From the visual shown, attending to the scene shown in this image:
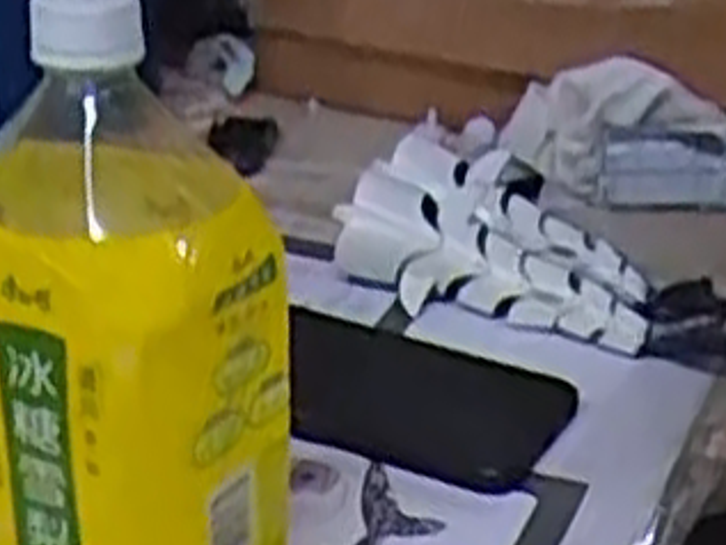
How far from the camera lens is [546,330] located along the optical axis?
68.3 centimetres

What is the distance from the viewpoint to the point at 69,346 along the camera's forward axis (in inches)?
17.22

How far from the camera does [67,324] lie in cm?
43.5

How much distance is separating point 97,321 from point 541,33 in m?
0.46

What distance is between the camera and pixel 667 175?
82.0cm

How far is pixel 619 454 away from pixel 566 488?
0.155 ft

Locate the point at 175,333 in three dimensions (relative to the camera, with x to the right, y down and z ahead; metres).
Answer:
(-0.052, 0.017, 0.444)

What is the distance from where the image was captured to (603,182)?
0.82 metres

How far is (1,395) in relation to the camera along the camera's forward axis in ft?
1.50

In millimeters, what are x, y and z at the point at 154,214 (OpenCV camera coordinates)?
(-67, -19, 514)

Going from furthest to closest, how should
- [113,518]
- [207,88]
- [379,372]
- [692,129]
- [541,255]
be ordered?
1. [207,88]
2. [692,129]
3. [541,255]
4. [379,372]
5. [113,518]

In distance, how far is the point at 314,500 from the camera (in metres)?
0.58

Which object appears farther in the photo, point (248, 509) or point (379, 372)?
point (379, 372)

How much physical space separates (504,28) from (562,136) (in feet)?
0.25

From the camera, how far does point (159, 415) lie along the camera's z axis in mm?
446

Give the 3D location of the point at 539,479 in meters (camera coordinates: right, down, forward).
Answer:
(0.065, 0.077, 0.590)

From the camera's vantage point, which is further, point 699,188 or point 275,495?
point 699,188

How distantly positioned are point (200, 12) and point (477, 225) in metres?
0.33

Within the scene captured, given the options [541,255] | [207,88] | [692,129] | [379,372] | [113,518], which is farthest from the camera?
[207,88]

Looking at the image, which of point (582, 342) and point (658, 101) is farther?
point (658, 101)

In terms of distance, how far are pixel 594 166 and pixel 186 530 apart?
0.42m

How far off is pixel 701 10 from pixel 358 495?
343mm

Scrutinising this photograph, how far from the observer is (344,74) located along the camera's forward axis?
91.0 centimetres
